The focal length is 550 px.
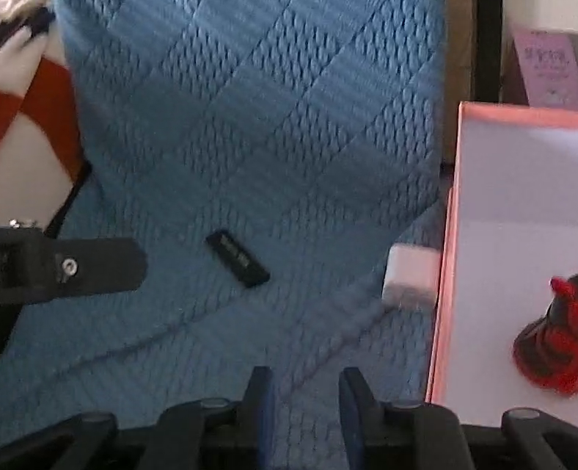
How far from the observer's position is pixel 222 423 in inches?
3.64

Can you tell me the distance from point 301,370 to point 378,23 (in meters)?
0.27

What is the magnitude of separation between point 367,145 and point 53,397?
32.2 cm

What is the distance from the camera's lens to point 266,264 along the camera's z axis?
1.483 ft

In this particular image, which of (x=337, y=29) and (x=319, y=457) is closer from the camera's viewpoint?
(x=319, y=457)

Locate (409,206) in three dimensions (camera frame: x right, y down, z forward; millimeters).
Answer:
(106, -26, 476)

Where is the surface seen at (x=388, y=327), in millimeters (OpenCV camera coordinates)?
(70, 64, 378)

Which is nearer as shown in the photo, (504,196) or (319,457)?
(319,457)

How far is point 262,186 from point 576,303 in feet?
0.97

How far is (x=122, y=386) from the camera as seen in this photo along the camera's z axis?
13.87 inches

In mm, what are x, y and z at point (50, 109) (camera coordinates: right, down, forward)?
(-226, -121, 478)

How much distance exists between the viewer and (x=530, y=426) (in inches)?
3.23

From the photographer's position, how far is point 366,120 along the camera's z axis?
451 millimetres

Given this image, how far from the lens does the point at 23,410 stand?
352 mm

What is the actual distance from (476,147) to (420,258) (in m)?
0.10

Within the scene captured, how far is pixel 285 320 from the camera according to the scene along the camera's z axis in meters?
0.39

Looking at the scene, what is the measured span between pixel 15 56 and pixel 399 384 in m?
0.43

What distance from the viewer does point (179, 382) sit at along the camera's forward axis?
0.35 metres

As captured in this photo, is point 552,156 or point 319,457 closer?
point 319,457

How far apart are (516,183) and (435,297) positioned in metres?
0.13

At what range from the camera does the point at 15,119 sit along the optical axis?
0.44 metres
